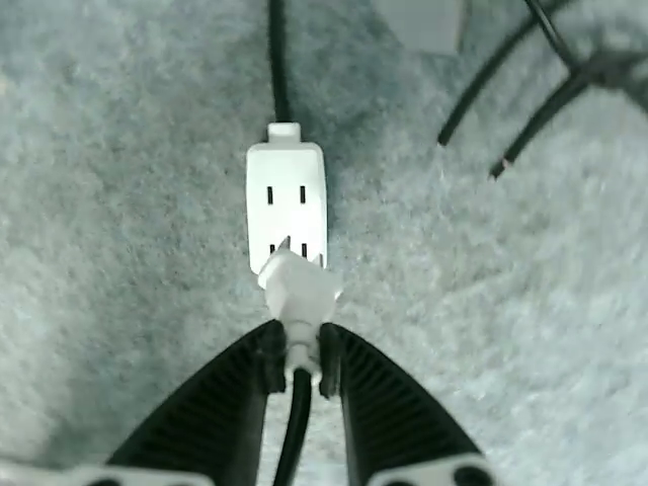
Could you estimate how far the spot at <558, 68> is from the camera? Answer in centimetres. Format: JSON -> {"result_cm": 18.2}
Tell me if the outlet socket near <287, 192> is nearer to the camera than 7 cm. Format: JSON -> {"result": false}
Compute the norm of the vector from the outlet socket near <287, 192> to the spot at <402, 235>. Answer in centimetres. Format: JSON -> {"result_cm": 5.7}
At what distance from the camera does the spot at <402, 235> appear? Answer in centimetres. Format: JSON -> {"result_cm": 19.4}
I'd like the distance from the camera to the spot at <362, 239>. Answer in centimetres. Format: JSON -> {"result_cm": 19.2}
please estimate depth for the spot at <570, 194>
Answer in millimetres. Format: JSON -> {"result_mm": 198}
